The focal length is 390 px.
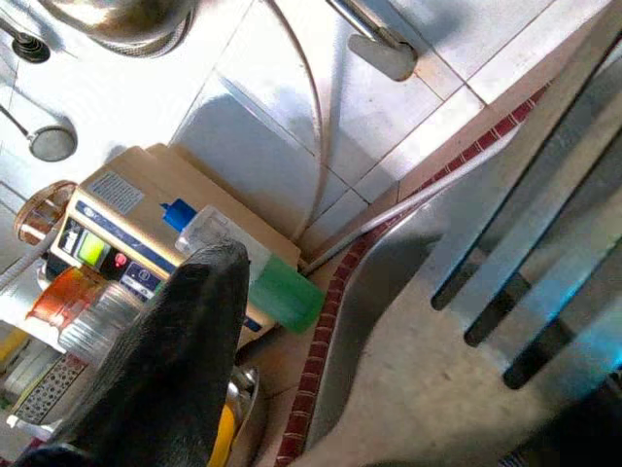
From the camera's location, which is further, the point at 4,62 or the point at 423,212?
the point at 4,62

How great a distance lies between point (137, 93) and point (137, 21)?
16.6cm

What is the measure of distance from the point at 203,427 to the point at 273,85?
470 millimetres

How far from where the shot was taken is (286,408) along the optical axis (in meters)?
0.353

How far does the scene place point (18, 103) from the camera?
2.018ft

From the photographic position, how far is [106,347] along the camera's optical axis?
461mm

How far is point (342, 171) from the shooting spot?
1.723 feet

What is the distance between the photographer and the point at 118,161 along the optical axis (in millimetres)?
456

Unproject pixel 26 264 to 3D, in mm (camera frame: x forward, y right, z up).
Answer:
(500, -365, -45)

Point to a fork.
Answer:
(540, 300)

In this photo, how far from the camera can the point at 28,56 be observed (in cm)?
54.3

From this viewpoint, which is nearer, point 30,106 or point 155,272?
point 155,272

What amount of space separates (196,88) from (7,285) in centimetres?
35.7

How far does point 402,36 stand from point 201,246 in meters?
0.308

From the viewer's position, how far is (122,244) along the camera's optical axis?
0.440 metres

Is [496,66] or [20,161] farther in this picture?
[20,161]

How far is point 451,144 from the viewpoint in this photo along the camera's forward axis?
0.448m

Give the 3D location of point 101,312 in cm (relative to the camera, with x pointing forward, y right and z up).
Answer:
(45.3, -24.3, -9.7)
